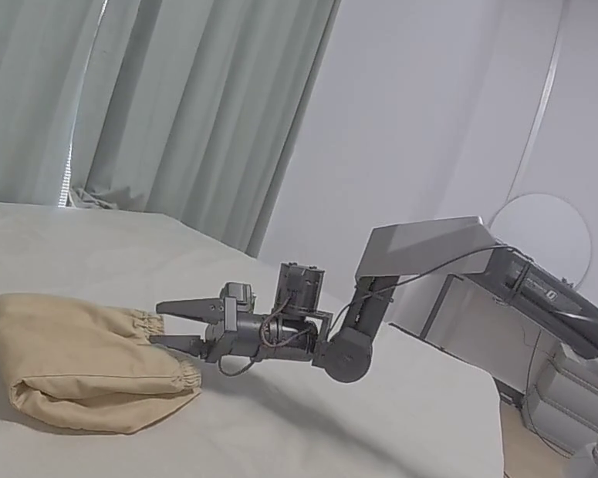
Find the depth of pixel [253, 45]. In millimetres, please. Somewhere near 1858 millimetres.
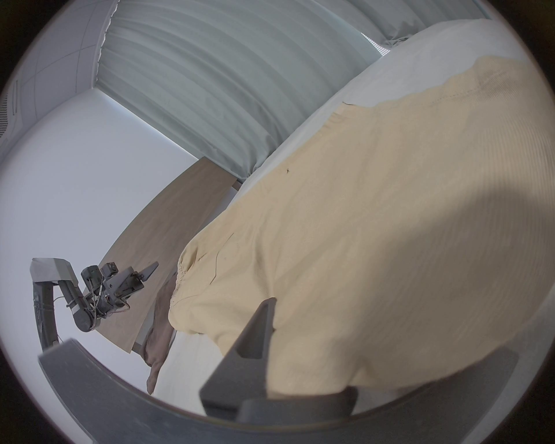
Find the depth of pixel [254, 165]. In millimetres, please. Somewhere near 1233 millimetres.
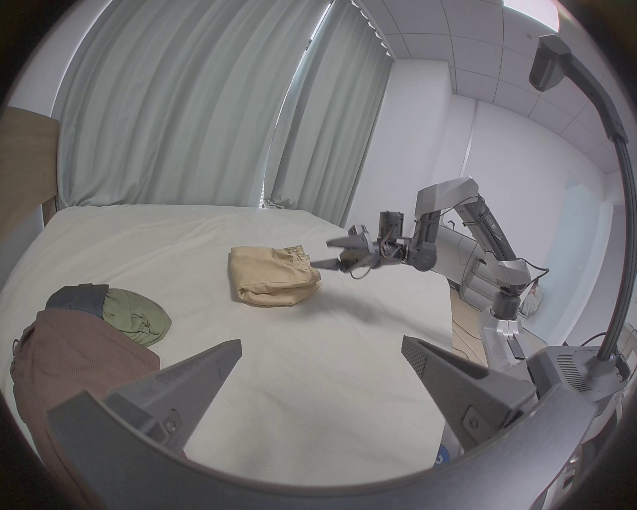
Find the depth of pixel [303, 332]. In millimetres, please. Somewhere near 342 millimetres.
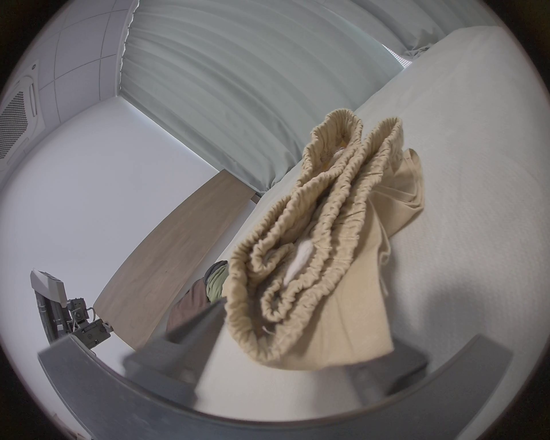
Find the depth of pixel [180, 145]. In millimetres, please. Somewhere near 1262 millimetres.
